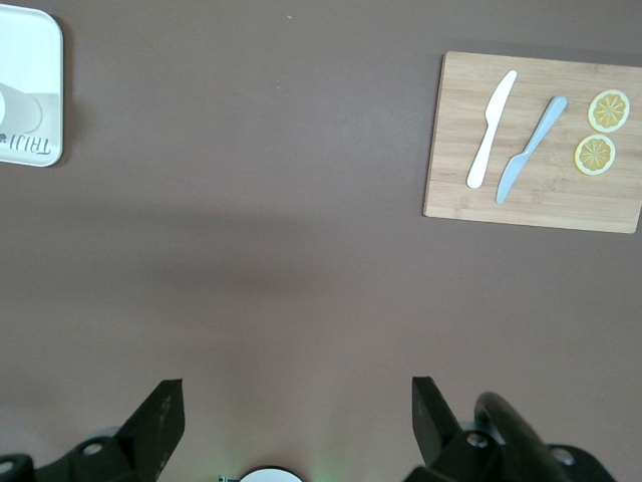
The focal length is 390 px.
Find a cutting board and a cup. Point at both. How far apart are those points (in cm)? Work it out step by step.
Cutting board: at (552, 195), depth ≈ 58.5 cm
Cup: at (21, 114), depth ≈ 57.6 cm
Gap across the image ≈ 80.8 cm
Depth gap = 58.5 - 57.6 = 0.9 cm
Distance = √(gap across the image² + depth gap²) = √(80.8² + 0.9²) = 80.8 cm
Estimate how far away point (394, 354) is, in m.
0.649
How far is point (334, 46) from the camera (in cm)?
55.8
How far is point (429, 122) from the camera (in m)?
0.577
